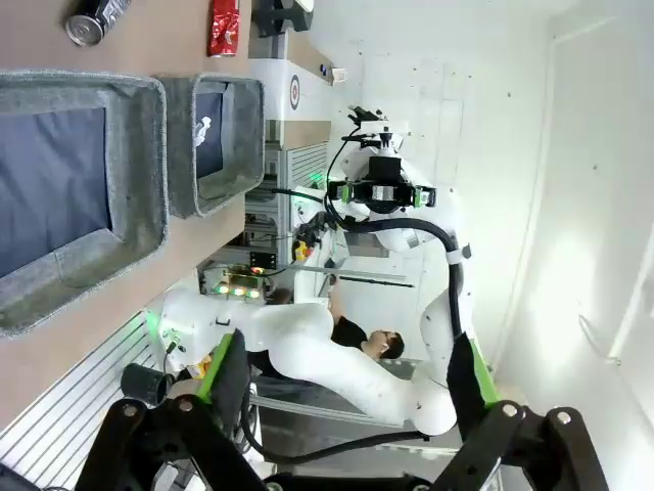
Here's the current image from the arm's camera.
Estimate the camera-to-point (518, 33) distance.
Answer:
248 cm
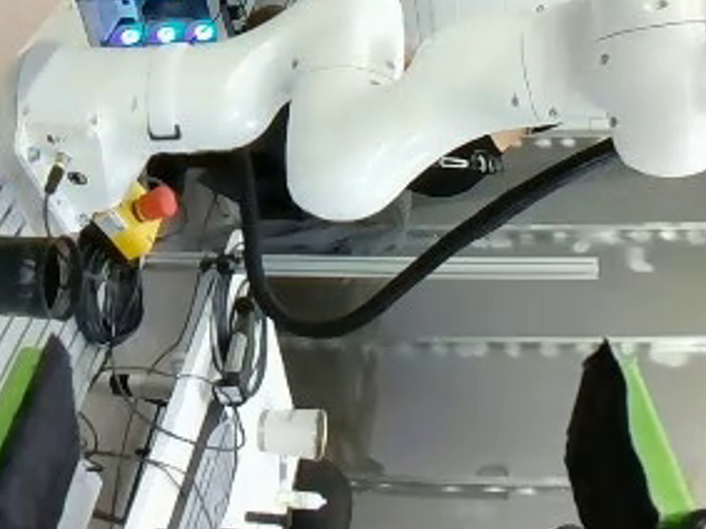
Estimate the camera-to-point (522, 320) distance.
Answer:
349 cm
